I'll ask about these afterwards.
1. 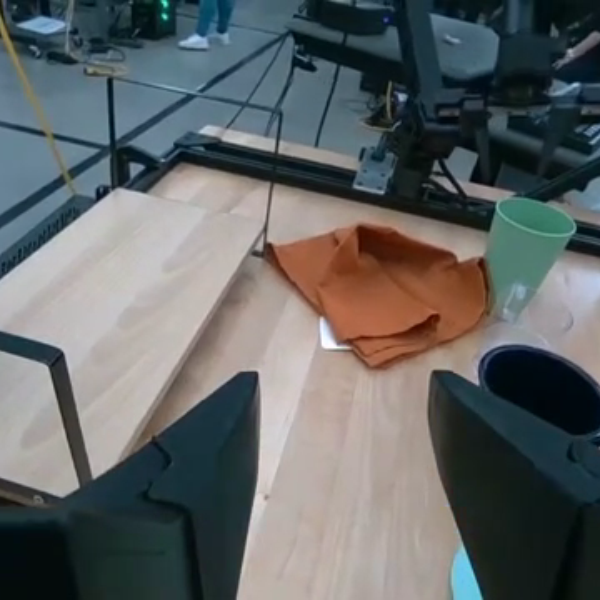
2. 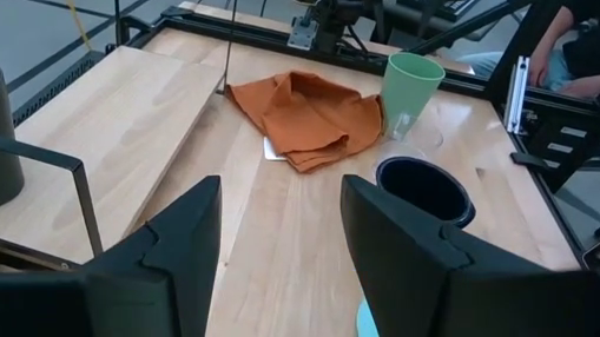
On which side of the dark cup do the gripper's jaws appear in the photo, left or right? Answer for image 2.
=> Left
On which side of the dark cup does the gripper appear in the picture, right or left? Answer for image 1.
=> Left
